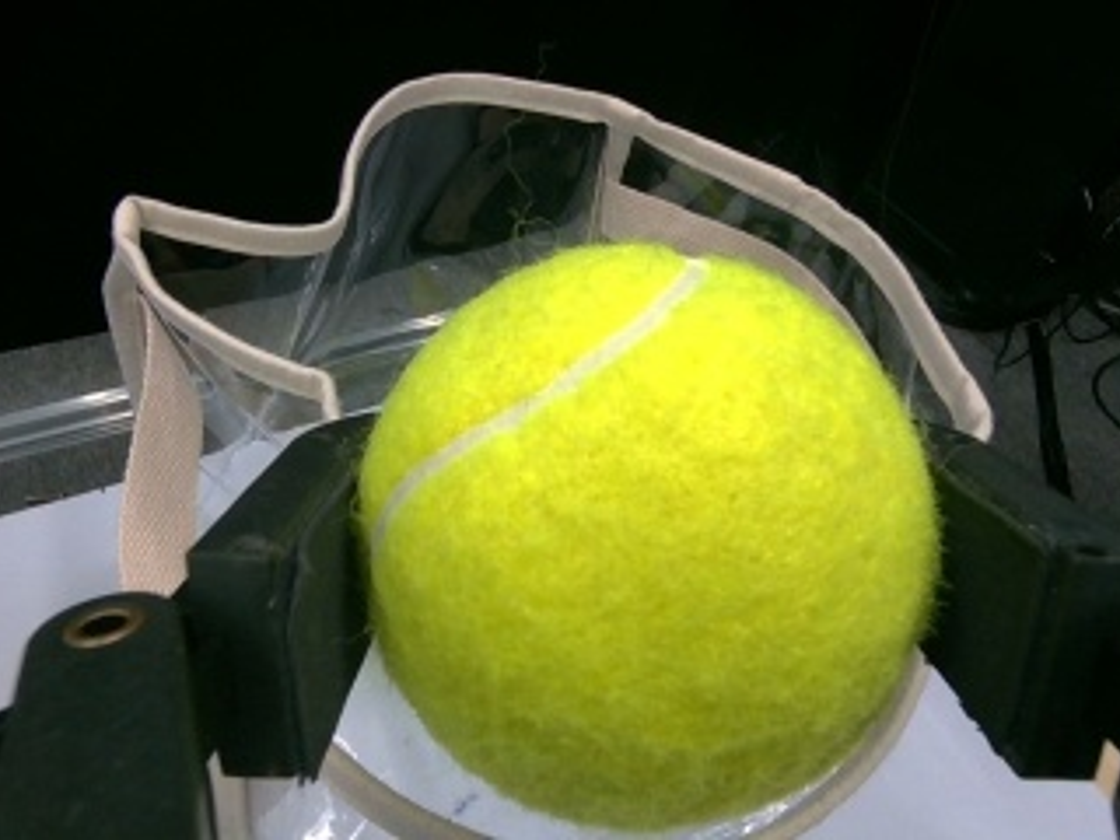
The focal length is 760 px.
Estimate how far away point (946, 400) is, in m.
0.207
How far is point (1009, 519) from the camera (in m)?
0.074
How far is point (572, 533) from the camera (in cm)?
6.7
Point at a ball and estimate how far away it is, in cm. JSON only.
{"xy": [649, 526], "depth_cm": 6.6}
